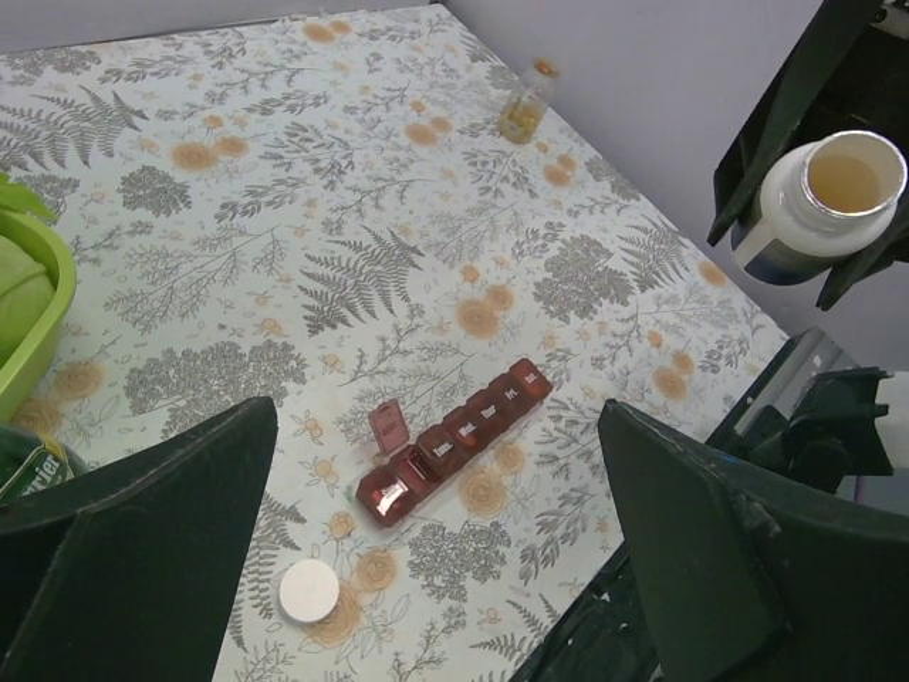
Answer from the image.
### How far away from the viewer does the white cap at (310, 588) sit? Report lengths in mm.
359 millimeters

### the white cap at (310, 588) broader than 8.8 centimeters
no

